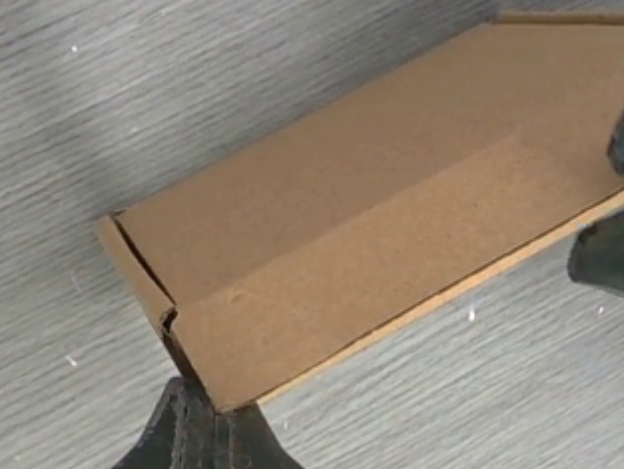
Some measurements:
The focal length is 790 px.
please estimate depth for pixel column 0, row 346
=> About 20.8 cm
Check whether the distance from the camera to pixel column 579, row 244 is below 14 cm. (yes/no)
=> No
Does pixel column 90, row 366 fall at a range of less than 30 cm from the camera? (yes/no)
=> Yes
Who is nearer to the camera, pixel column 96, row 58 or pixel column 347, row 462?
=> Pixel column 96, row 58
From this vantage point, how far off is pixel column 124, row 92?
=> About 21.1 cm
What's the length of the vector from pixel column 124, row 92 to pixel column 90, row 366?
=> About 7.7 cm
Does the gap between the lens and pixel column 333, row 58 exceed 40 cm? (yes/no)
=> No
